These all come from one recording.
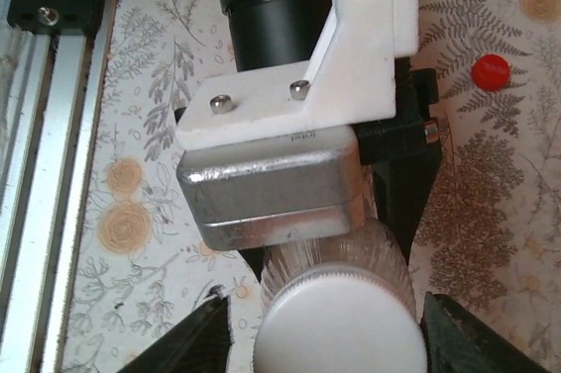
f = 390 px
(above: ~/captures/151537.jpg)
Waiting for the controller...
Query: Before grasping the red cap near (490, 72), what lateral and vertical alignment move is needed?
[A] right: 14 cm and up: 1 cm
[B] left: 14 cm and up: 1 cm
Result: A
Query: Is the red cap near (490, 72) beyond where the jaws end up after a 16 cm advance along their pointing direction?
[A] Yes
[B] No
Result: A
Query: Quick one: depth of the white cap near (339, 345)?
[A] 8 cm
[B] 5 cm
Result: A
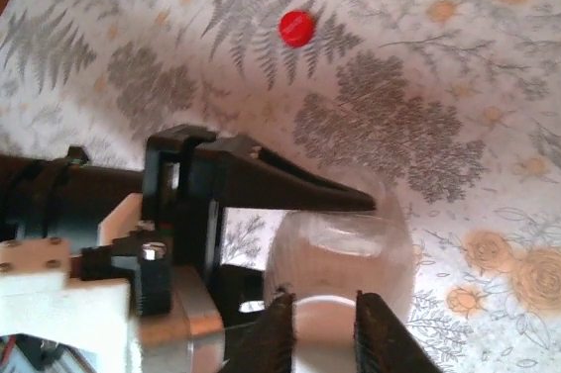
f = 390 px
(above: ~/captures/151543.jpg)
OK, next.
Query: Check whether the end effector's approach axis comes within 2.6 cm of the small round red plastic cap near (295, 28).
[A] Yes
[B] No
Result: B
